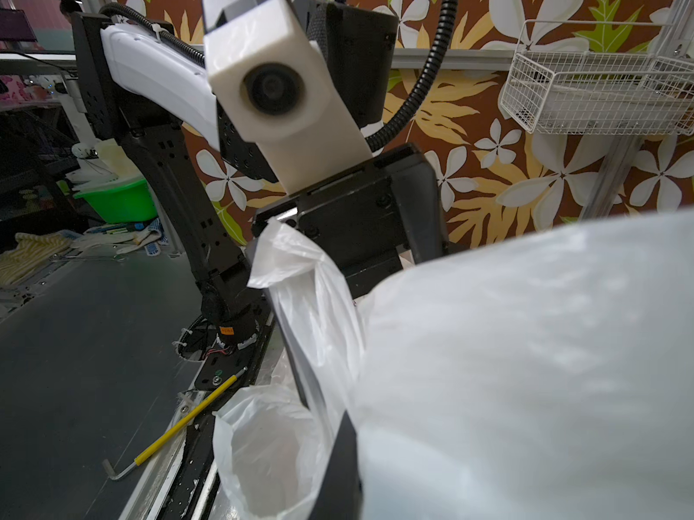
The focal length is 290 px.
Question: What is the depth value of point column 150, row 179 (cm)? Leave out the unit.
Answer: 38.4

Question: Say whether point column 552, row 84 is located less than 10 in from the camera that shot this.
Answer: no

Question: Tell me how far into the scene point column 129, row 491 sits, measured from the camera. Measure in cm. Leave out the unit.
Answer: 35.1

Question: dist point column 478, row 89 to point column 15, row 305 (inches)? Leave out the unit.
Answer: 39.9

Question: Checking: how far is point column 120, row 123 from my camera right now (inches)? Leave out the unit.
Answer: 13.8

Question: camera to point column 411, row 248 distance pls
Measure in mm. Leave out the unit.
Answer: 127

